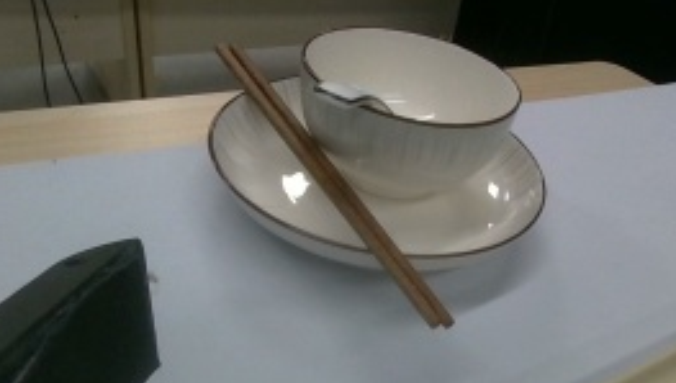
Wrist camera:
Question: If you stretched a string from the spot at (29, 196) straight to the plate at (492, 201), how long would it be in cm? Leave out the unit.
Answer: 23.7

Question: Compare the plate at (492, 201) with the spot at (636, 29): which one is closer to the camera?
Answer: plate at (492, 201)

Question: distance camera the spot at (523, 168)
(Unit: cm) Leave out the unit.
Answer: 31.1

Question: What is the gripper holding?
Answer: Nothing

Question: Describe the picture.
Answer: A white bowl with a brown rim sits on a matching plate, with a white spoon in the bowl and a pair of brown chopsticks resting across the plate on a pale-covered table.

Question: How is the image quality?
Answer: The image is rather dim and slightly soft, with bright reflections on the glossy dish.

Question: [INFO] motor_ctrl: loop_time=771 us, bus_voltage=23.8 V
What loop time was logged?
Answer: The logged loop time was 771 us.

